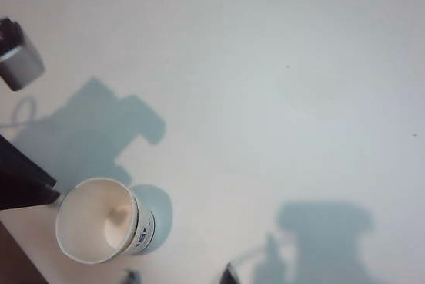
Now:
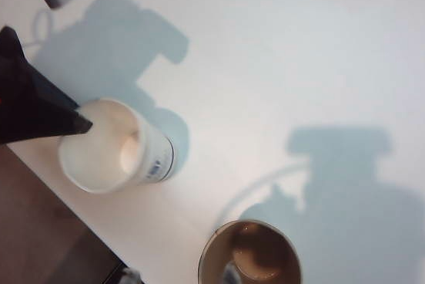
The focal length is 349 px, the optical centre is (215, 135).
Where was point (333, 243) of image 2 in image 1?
out of view
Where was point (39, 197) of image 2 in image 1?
[8, 260]
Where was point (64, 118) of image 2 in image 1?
moved
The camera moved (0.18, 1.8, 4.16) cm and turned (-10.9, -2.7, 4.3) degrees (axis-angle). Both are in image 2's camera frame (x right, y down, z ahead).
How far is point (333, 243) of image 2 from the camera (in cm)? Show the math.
Match in image 1: out of view, so can't triangulate
Depth by eye ≈ 32.7 cm
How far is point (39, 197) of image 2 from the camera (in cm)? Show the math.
Match in image 1: (8, 260)
Lens distortion: small
Corrected for the turn = (8, 260) rotated by (10.9, 2.7, -4.3) degrees = (46, 200)
Parallax in x = 46 − 39 = 7 px, too small to triangulate
Depth by eye ≈ 123.2 cm
